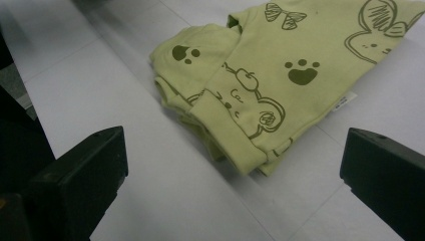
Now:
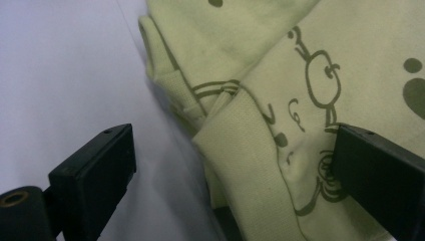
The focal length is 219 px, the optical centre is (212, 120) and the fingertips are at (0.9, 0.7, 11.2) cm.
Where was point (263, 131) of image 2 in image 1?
[218, 103]
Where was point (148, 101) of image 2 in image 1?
[165, 121]
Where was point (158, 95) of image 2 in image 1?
[170, 116]
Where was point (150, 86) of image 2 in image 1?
[165, 113]
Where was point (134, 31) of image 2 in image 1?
[149, 88]
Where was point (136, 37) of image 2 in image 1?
[152, 91]
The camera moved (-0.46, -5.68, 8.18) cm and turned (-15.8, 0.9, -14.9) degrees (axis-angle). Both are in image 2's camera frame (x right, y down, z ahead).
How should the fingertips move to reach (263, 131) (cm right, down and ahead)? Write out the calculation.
In image 1: (218, 103)
Lens distortion: small
Without the rotation = (218, 103) rotated by (15.8, -0.9, 14.9) degrees = (227, 42)
Disparity in y = 42 - 131 = -89 px
Pixels from centre = 42 - 120 = -78 px
Depth = (focal length × move down - pixels from centre × move ahead) / disparity = (219 × (-5.68) - (-78) × 8.18) / (-89) = (-1243.92 - (-638.04)) / (-89) = -605.88 / (-89) = 6.8 cm
Right of the camera = (x - centre x) × depth / focal length = (263 - 212) × 6.8 / 219 = 1.6 cm
Down from the camera = (y - centre y) × depth / focal length = (131 - 120) × 6.8 / 219 = 0.3 cm
Offset = (right, down, depth) - fingertips = (1.6, 0.3, 6.8) - (0.9, 0.7, 11.2) = (0.7, -0.4, -4.4) cm
Would the fingertips close on that exact spot? maybe
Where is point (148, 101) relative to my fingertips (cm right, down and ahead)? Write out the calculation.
In image 1: (165, 121)
Lens distortion: small
Without the rotation = (165, 121) rotated by (15.8, -0.9, 14.9) degrees = (169, 46)
Disparity in y = 46 - 101 = -55 px
Pixels from centre = 46 - 120 = -74 px
Depth = (focal length × move down - pixels from centre × move ahead) / disparity = (219 × (-5.68) - (-74) × 8.18) / (-55) = (-1243.92 - (-605.32)) / (-55) = -638.6 / (-55) = 11.6 cm
Right of the camera = (x - centre x) × depth / focal length = (148 - 212) × 11.6 / 219 = -3.4 cm
Down from the camera = (y - centre y) × depth / focal length = (101 - 120) × 11.6 / 219 = -1.0 cm
Offset = (right, down, depth) - fingertips = (-3.4, -1.0, 11.6) - (0.9, 0.7, 11.2) = (-4.3, -1.7, 0.4) cm
Would the fingertips close on that exact spot? maybe
